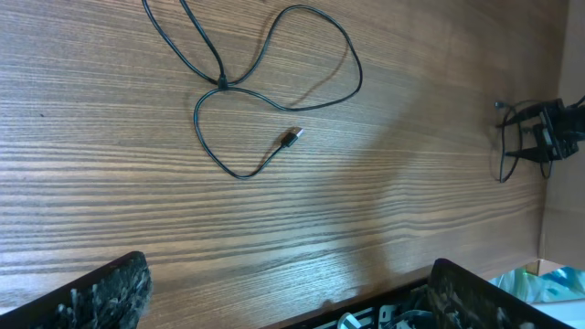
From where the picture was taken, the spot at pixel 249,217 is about 0.342m away.
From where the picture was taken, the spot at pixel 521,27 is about 0.618m away.
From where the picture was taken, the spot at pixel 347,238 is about 0.424m away.
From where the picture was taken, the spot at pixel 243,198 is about 0.336m away.
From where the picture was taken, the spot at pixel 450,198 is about 0.547m away.
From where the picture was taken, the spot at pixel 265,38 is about 0.330m away.
